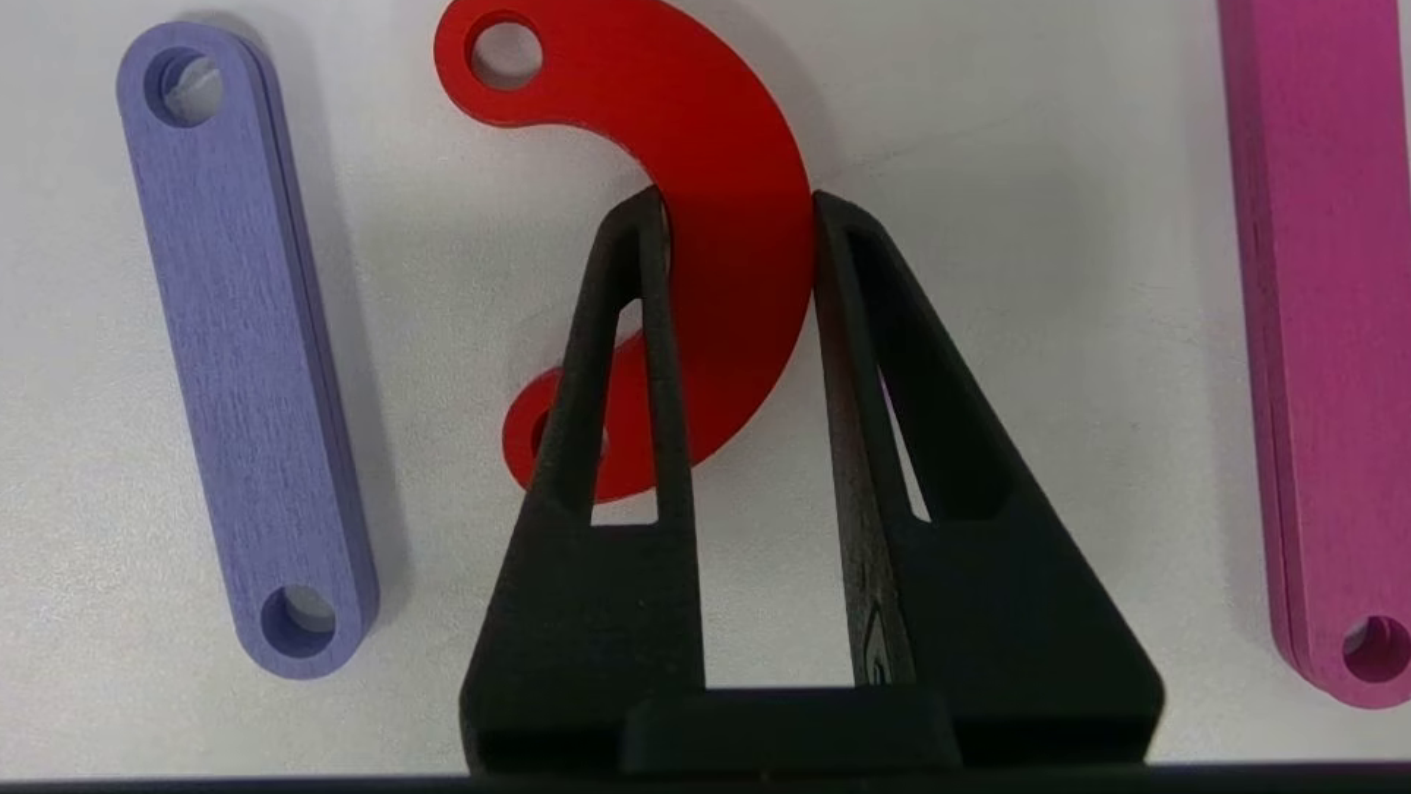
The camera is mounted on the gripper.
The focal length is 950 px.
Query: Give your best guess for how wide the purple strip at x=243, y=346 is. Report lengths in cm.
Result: 2.0 centimetres.
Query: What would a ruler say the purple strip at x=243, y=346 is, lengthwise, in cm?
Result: 8.8 centimetres.
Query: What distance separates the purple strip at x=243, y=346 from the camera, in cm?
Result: 12.3 centimetres.
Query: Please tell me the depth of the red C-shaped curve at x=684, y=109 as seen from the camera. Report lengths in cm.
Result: 11.5 centimetres.
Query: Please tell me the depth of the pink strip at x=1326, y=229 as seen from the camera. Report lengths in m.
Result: 0.119 metres.
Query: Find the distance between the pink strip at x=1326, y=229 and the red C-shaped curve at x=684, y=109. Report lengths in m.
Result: 0.083 metres.
